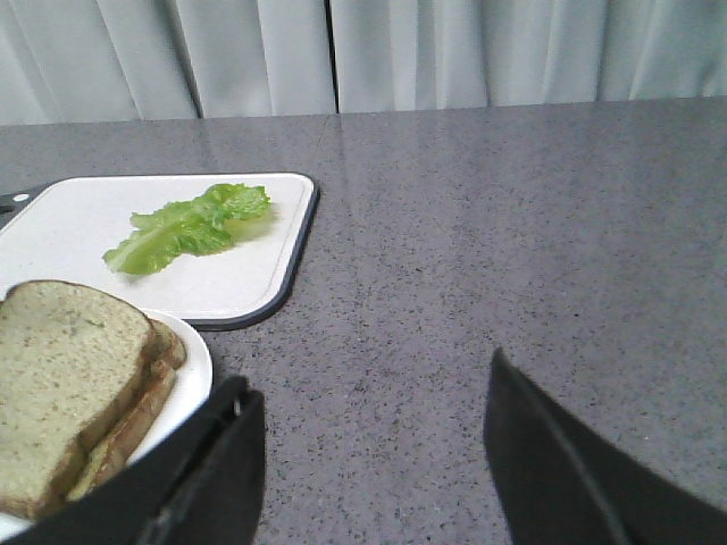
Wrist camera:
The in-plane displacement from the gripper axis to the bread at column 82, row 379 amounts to 6.4 inches left and 4.2 inches down.
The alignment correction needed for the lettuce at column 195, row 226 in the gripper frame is 6.0 inches left and 3.1 inches down.
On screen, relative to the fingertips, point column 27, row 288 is higher.
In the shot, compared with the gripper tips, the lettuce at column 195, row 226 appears higher.
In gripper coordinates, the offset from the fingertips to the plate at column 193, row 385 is 4.4 inches left, 5.2 inches down and 8.3 inches forward.
